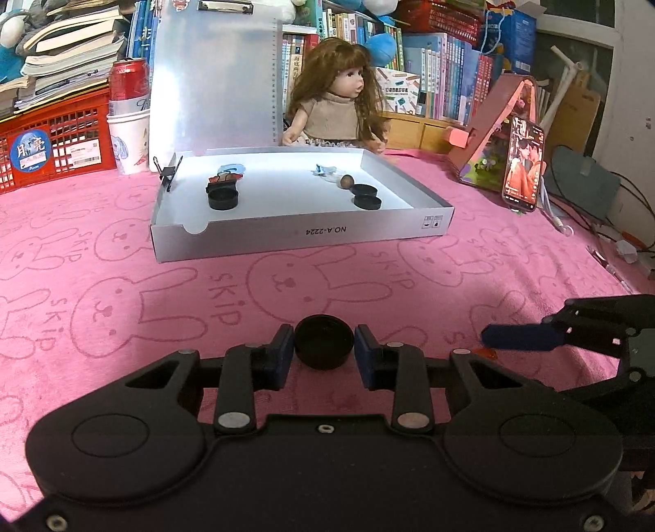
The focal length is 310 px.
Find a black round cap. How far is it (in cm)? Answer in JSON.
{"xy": [325, 343], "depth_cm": 16.3}
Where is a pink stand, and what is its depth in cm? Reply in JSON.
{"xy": [497, 121], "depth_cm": 45.2}
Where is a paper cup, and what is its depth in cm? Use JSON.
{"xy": [129, 122], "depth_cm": 35.0}
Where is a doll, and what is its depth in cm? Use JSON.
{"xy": [342, 110], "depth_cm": 48.3}
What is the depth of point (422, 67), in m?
0.572
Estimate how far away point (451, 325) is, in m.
0.212
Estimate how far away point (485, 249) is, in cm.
32.3
